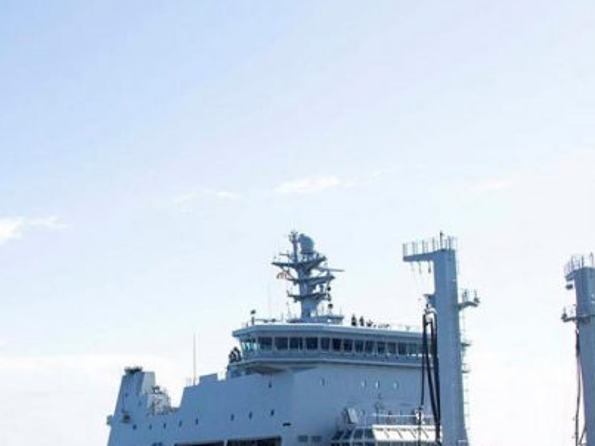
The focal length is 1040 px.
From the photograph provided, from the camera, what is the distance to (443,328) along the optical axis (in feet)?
87.6

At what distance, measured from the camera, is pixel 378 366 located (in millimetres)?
36040

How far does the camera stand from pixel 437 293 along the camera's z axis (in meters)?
27.2

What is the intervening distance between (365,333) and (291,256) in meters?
6.35

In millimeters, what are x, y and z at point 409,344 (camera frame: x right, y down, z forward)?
(4009, 4397, 37865)

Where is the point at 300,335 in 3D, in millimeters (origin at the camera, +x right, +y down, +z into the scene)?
(94, 3888, 35735)

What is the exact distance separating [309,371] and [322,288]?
814cm

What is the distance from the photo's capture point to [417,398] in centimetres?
3641

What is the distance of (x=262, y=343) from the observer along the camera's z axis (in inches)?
1414

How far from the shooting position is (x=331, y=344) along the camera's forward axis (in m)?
36.3

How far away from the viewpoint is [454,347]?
26.4 m

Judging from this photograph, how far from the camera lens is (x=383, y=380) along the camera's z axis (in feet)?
117

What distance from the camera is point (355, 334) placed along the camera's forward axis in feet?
121

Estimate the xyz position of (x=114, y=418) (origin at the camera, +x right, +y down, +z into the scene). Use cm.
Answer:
(-776, 833, 4330)

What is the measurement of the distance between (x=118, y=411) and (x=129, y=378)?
1448 mm

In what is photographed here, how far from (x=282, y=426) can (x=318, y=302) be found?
29.2 ft
